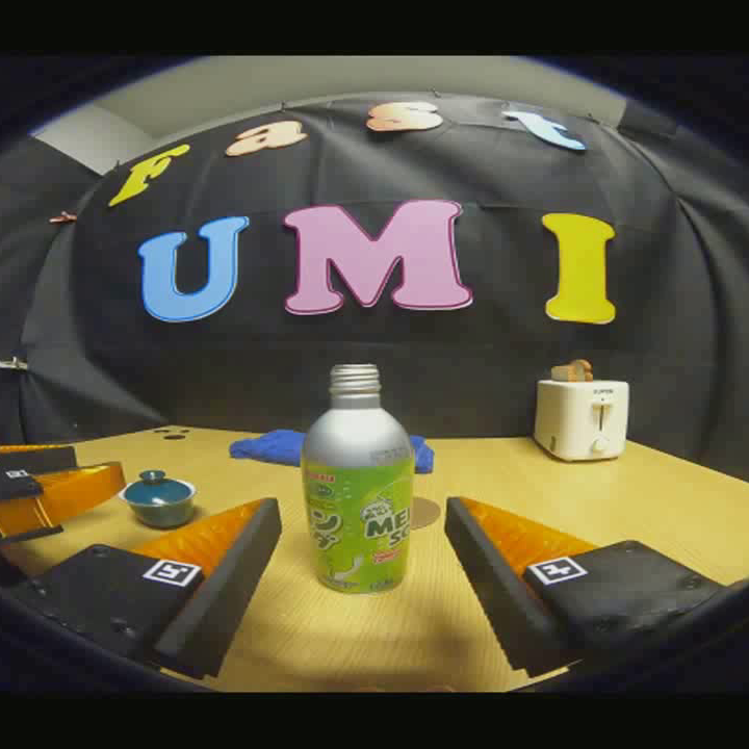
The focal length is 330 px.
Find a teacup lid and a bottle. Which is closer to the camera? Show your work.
Teacup lid: at (158, 490), depth ≈ 27.8 cm
Bottle: at (357, 456), depth ≈ 16.8 cm
Depths: 16.8 < 27.8
Closer: bottle
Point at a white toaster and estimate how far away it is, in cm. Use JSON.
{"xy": [579, 407], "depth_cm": 43.6}
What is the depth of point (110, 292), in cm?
67.8
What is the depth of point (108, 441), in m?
0.611
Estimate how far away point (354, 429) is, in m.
0.174
